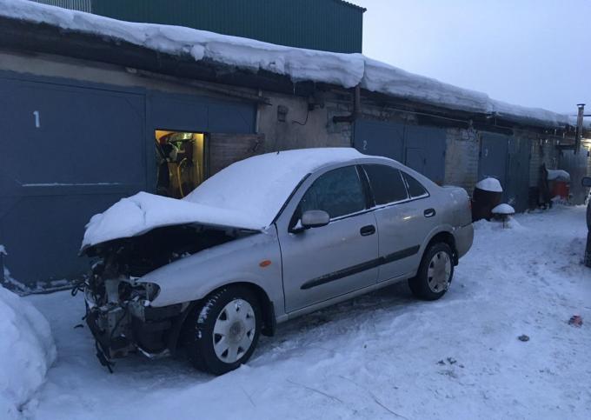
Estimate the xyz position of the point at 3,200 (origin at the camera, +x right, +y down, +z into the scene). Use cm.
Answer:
(-323, -11, 511)

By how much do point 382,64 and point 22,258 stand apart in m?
6.59

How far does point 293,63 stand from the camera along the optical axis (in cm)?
717

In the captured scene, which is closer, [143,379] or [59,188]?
[143,379]

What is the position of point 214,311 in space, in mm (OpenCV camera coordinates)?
(-591, 740, 3367)

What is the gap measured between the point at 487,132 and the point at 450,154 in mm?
1985

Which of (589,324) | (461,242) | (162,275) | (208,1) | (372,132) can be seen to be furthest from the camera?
(208,1)

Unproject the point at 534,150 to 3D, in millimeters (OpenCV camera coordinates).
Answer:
(7997, -1974, 15461)

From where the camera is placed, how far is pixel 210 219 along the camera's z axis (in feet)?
11.6

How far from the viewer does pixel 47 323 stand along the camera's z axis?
3721mm

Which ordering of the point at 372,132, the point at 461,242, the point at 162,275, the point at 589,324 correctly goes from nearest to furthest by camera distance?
the point at 162,275, the point at 589,324, the point at 461,242, the point at 372,132

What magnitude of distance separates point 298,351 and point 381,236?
1.40 m

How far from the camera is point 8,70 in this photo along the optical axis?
5.11 meters

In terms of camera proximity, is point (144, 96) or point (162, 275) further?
point (144, 96)

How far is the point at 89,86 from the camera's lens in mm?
5648

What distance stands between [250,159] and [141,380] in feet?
8.30

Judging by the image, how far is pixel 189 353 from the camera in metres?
3.39

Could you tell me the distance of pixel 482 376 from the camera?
3.46m

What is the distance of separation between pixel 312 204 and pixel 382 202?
36.1 inches

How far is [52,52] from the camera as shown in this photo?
208 inches

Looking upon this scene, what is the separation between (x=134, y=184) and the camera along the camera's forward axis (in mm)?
6145

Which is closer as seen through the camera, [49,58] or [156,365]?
[156,365]

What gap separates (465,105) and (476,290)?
648 centimetres
